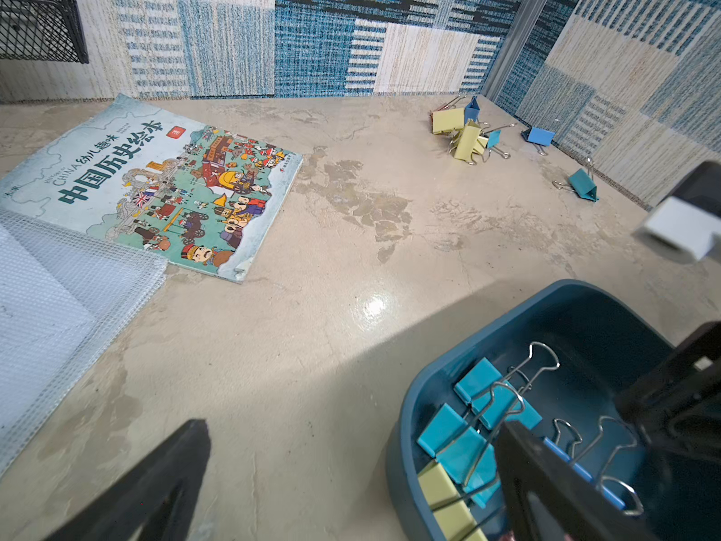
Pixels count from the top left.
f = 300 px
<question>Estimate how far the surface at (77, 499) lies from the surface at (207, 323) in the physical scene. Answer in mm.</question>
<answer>Roughly 106 millimeters in a straight line.</answer>
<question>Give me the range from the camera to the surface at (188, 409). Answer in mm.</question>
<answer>Looks like 191 millimeters.</answer>
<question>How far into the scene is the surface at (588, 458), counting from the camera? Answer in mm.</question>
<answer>230 millimeters or so.</answer>
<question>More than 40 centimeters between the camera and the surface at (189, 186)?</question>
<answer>No.</answer>
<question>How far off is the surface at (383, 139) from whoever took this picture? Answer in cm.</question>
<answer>46.2 centimeters.</answer>
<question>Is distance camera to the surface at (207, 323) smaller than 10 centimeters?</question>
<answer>No.</answer>
